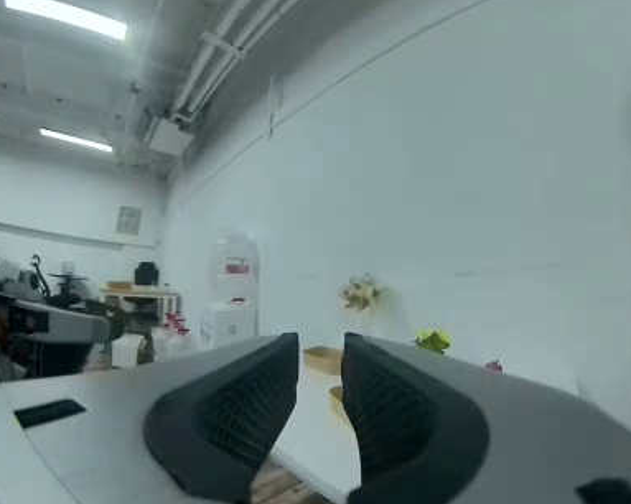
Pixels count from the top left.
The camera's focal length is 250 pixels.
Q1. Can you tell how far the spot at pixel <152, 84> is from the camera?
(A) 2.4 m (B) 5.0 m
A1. A

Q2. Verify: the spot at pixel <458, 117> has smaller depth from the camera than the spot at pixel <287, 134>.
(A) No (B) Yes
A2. B

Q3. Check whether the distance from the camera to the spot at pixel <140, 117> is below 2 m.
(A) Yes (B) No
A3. B

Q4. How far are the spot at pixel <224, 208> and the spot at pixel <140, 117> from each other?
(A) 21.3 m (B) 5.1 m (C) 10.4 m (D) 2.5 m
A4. D

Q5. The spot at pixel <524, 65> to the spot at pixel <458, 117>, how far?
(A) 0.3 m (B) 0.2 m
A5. A

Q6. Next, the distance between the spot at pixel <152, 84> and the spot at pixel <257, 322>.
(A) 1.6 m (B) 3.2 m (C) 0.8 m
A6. B

